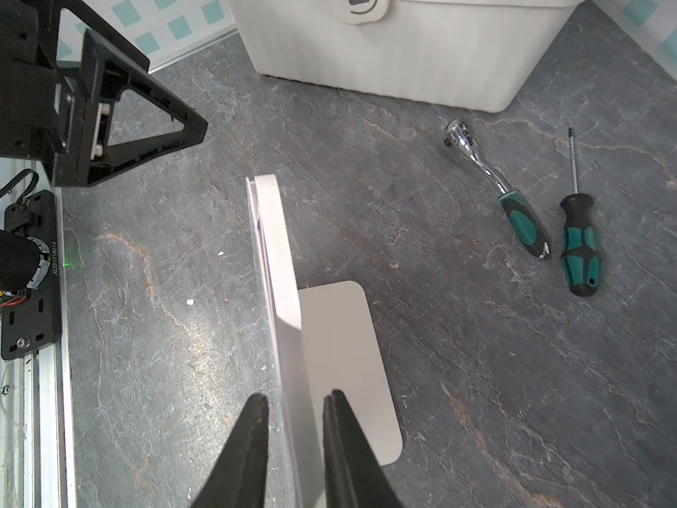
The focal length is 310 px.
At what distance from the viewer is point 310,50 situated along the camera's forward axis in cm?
34.0

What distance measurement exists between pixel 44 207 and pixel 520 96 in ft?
2.00

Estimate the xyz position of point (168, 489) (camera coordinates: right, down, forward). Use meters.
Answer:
(-0.163, 0.210, 0.279)

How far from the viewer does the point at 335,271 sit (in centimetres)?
32.8

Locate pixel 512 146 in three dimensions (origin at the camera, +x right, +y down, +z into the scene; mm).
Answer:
(184, -109, 356)

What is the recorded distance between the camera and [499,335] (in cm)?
30.7

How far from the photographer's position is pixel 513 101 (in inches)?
14.61

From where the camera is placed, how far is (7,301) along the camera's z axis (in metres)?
0.32

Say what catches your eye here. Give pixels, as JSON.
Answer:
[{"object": "holder", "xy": [286, 272]}]

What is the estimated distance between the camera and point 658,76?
0.37 m

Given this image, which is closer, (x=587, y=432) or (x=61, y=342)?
(x=587, y=432)

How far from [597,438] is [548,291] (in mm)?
111

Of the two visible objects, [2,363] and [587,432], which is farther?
[2,363]

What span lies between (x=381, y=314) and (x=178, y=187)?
11.29 inches

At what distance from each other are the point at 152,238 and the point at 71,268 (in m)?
0.11

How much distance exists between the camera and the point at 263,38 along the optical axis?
13.49 inches

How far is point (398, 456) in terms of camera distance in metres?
0.28
